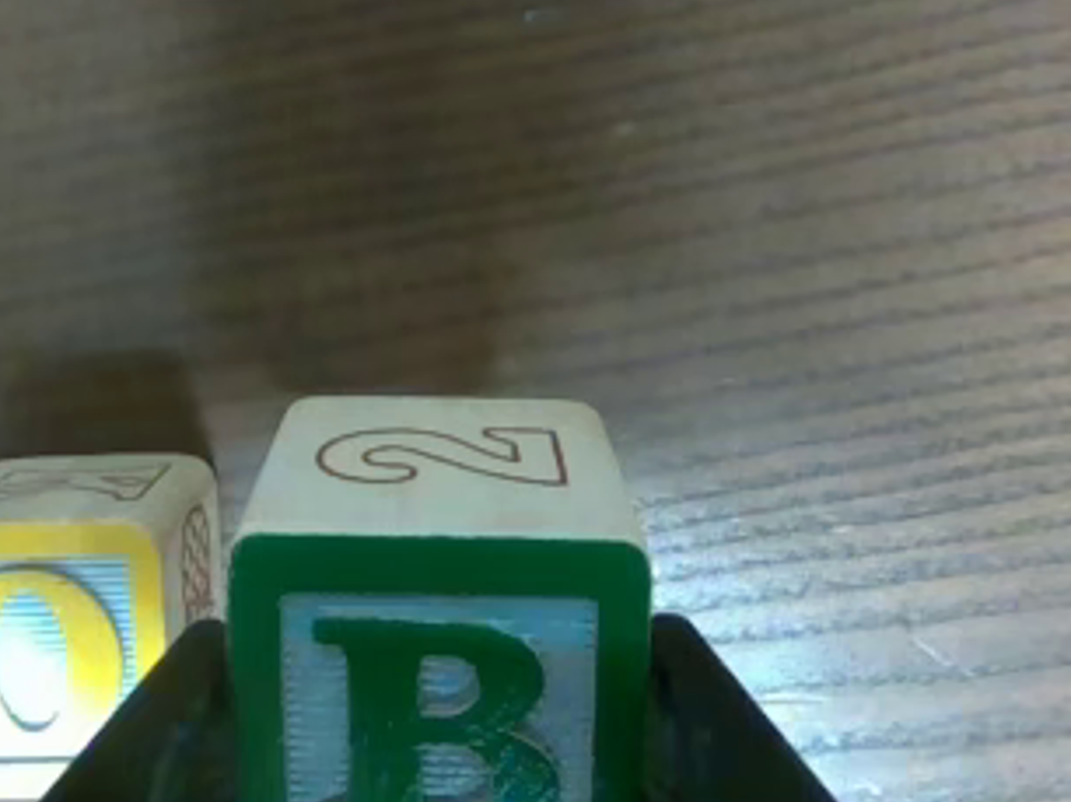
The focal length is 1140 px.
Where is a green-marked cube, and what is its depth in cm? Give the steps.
Location: (439, 555)
Opposite edges: (232, 642), (645, 650)
Span in pixels = sqrt((645 - 232)^2 + (650 - 642)^2) = 413 px
Physical span ≈ 2.9 cm
Depth = focal length * physical span / span in pixels = 1140 * 2.9 / 413 = 8.0 cm
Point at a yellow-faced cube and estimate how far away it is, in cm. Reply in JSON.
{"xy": [47, 569], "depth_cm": 11.7}
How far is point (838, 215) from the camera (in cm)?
14.2
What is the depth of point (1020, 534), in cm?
14.4
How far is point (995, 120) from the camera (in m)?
0.14
